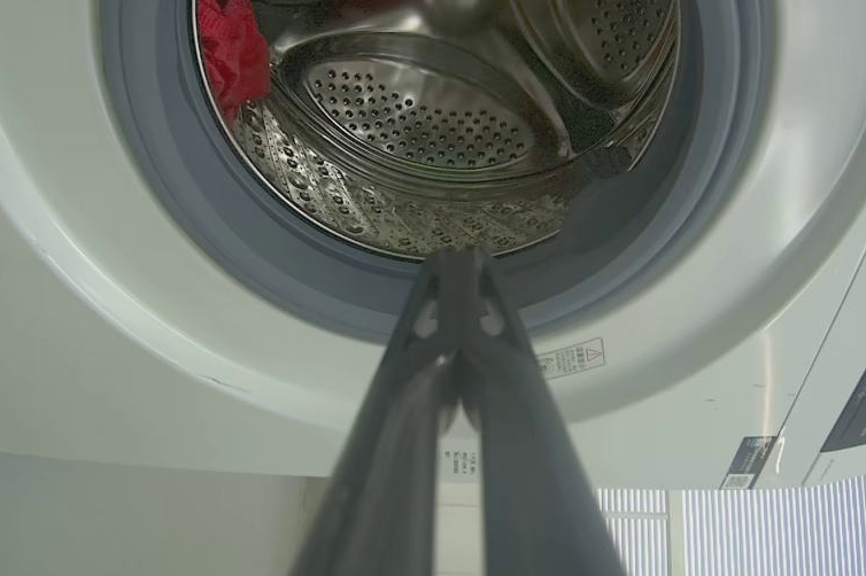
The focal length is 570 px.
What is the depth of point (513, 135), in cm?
73.5
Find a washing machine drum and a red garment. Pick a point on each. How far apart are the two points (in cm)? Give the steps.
Washing machine drum: at (510, 104), depth ≈ 70.8 cm
Red garment: at (234, 47), depth ≈ 44.5 cm
Gap in the image plane ≈ 23.7 cm
Depth gap = 70.8 − 44.5 = 26.3 cm
Distance = √(gap in the image plane² + depth gap²) = √(23.7² + 26.3²) = 35.4 cm
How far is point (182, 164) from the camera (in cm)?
33.0
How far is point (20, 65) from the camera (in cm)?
29.9
